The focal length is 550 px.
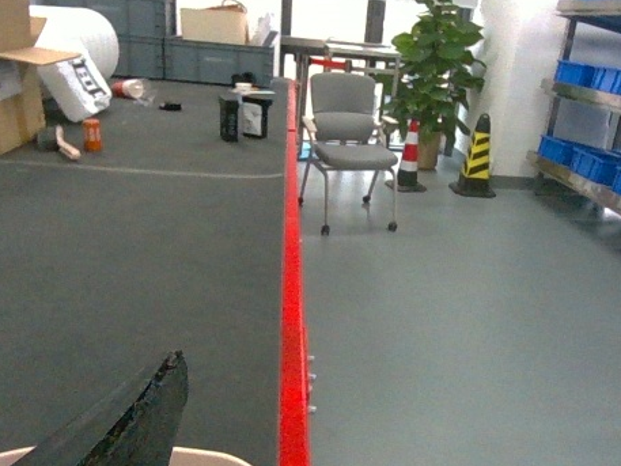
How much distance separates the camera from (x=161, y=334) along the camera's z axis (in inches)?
29.42

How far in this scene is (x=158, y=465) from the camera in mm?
91

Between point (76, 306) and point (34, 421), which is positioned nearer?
point (34, 421)

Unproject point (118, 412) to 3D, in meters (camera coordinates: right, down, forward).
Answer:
(-0.028, 0.026, 0.081)

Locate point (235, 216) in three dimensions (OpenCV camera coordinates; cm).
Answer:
(-15.7, -3.4, 117.6)

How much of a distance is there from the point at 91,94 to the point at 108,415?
7.036ft

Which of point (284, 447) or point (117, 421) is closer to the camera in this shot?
point (117, 421)

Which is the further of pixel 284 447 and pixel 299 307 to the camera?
pixel 299 307

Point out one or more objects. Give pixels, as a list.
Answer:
- grey chair (349, 135)
- potted plant (436, 59)

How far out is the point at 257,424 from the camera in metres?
0.591

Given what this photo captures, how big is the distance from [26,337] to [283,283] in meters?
0.369

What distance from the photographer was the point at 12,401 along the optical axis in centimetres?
61.0

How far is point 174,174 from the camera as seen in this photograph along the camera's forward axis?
1436 millimetres

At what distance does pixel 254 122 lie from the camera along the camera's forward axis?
1.868 metres

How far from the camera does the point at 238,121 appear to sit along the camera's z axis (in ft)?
5.964

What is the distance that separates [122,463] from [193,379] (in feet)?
1.997

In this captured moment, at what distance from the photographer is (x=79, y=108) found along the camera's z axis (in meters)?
1.904

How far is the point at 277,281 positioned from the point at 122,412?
2.709 ft
